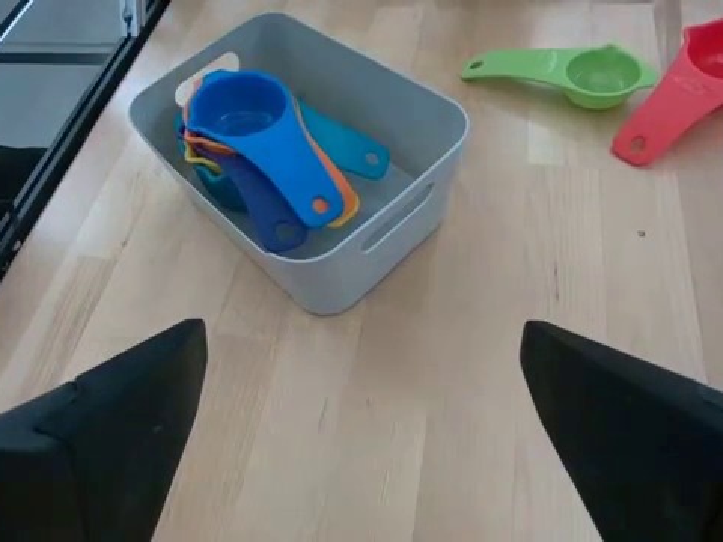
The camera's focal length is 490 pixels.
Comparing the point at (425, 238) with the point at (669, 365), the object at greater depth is the point at (425, 238).
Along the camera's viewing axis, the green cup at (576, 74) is 0.377 m out.
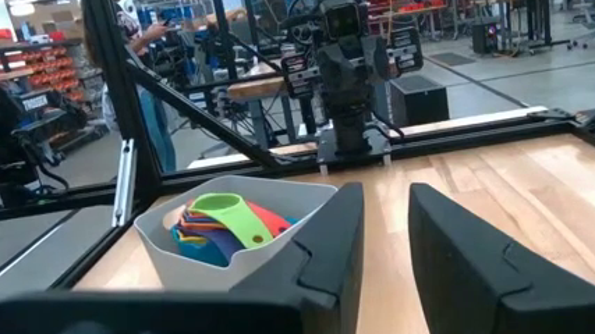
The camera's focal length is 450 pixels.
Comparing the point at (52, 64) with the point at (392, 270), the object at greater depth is the point at (52, 64).
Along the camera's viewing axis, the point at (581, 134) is 0.682 m out.
